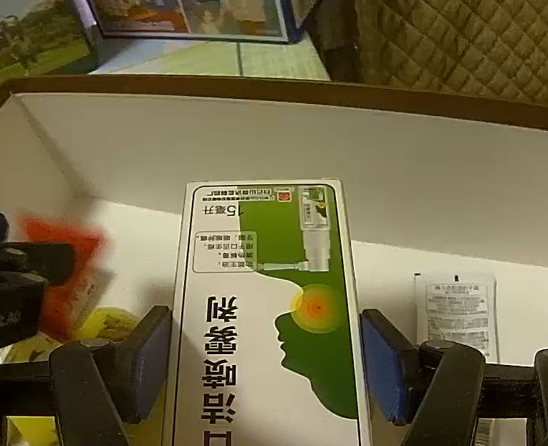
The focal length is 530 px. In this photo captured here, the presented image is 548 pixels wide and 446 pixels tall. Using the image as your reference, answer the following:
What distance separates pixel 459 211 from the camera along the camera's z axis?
265mm

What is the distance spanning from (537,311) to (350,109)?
151 mm

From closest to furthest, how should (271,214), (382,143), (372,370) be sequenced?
(372,370), (271,214), (382,143)

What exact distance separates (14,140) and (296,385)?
0.27 meters

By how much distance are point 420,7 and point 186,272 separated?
0.48 meters

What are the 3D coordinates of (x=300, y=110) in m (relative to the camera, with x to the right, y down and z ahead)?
(0.012, -0.052, 0.245)

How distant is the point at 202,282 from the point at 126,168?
20.8 cm

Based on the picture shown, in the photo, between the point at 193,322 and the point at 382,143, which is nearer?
the point at 193,322

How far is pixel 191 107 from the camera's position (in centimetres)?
26.7

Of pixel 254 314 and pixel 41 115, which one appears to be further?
pixel 41 115

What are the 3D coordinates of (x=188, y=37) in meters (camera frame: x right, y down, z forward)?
(-0.082, -0.176, 0.486)

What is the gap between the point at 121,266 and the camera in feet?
1.11

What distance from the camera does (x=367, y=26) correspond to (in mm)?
540

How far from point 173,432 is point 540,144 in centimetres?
18.6

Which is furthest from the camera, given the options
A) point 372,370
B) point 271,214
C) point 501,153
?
point 501,153

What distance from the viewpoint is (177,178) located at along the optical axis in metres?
0.32

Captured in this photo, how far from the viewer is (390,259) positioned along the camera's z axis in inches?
12.01

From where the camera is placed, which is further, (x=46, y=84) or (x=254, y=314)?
(x=46, y=84)

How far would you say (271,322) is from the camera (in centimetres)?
13.7

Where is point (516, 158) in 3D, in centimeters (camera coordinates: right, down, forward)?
(10.9, -2.8, 22.2)

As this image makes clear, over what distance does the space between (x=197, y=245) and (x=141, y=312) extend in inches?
7.06

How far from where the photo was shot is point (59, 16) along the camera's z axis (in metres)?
0.44

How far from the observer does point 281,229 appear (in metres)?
0.16
